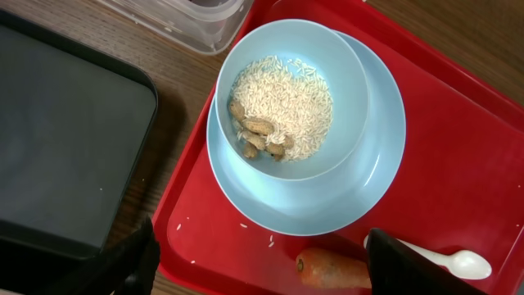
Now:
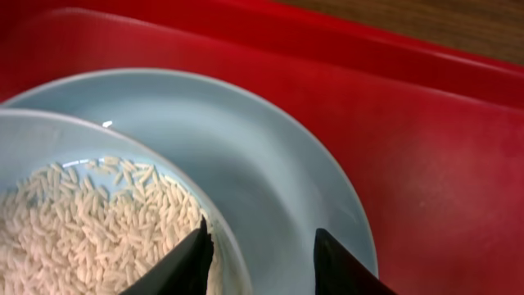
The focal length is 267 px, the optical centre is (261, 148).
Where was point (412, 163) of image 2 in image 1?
[430, 120]
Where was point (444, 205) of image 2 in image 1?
[440, 147]
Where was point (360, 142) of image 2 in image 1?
[410, 102]
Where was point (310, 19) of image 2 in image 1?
[410, 35]
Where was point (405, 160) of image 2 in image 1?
[428, 118]
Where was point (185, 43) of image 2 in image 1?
[349, 28]
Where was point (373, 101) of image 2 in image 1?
[422, 84]
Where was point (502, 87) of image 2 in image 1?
[483, 96]
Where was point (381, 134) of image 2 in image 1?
[421, 101]
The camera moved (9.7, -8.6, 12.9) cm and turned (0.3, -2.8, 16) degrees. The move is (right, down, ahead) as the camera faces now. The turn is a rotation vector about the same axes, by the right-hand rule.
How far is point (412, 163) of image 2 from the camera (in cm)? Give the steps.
Same point in image 1: (430, 120)
Lens distortion: small
Corrected for the turn = (430, 120) rotated by (-0.3, 2.8, -16) degrees = (434, 72)
Disparity in y = 72 - 163 = -91 px
Pixels from centre = 72 - 148 = -76 px
Depth = (focal length * move down - pixels from centre * move ahead) / disparity = (267 * (-8.6) - (-76) * 12.9) / (-91) = (-2296.2 - (-980.4)) / (-91) = -1315.8 / (-91) = 14.5 cm
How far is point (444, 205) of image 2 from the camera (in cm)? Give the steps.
Same point in image 1: (440, 147)
Lens distortion: small
Corrected for the turn = (440, 147) rotated by (-0.3, 2.8, -16) degrees = (452, 96)
Disparity in y = 96 - 205 = -109 px
Pixels from centre = 96 - 148 = -52 px
Depth = (focal length * move down - pixels from centre * move ahead) / disparity = (267 * (-8.6) - (-52) * 12.9) / (-109) = (-2296.2 - (-670.8)) / (-109) = -1625.4 / (-109) = 14.9 cm
